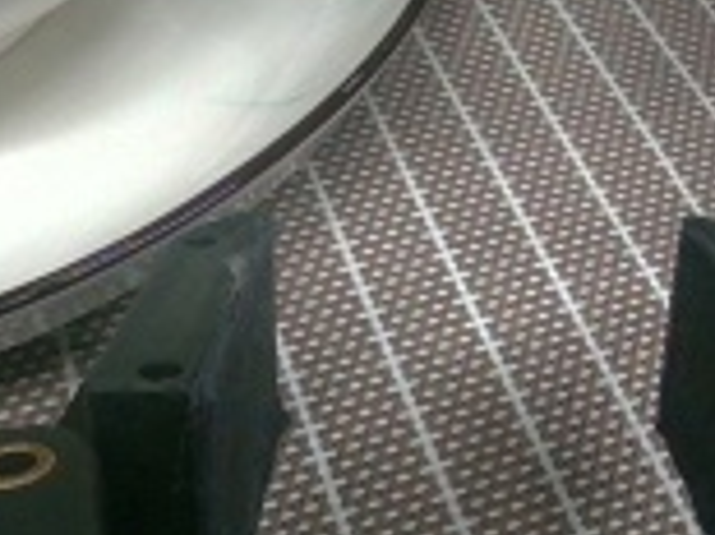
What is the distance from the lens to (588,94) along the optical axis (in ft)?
0.512

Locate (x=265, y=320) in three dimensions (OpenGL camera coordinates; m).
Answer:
(-0.008, -0.005, -0.092)

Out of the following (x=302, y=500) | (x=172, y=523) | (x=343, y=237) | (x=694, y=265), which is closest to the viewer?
(x=172, y=523)

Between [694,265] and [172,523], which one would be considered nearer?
[172,523]

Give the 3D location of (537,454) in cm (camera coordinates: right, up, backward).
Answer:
(2.2, -2.2, -12.0)

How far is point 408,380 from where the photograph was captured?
0.409ft

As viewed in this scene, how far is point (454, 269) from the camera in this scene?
13.5 centimetres

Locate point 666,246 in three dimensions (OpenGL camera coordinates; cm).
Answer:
(4.3, 0.3, -13.9)

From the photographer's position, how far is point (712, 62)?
16.3 cm

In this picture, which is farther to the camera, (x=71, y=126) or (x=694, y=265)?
(x=71, y=126)

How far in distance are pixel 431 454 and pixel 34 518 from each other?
67 millimetres

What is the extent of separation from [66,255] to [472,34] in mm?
77

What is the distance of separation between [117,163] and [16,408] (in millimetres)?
35

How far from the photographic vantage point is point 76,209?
0.128 meters

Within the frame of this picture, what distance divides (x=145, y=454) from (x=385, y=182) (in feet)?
0.269

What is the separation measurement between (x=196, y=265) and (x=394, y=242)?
0.178 ft

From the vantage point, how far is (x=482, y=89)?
0.156 meters

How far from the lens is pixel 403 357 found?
0.415 ft

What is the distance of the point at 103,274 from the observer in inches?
3.54

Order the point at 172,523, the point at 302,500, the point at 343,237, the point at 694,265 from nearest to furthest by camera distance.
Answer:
1. the point at 172,523
2. the point at 694,265
3. the point at 302,500
4. the point at 343,237

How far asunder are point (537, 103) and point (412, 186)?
1.06 inches

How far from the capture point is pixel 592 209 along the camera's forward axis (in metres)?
0.143

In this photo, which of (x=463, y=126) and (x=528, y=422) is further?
(x=463, y=126)
